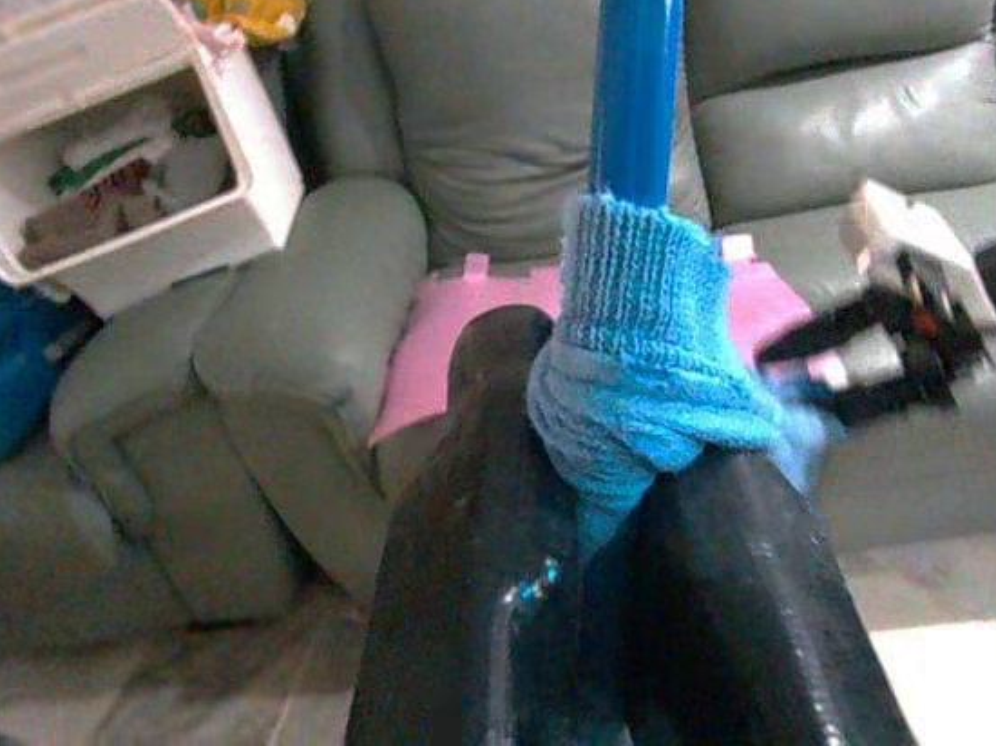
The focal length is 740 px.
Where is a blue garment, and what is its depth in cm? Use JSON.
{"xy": [641, 382], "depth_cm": 6.3}
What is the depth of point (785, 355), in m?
0.398
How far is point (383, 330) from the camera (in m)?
0.990
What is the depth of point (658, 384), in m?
0.063
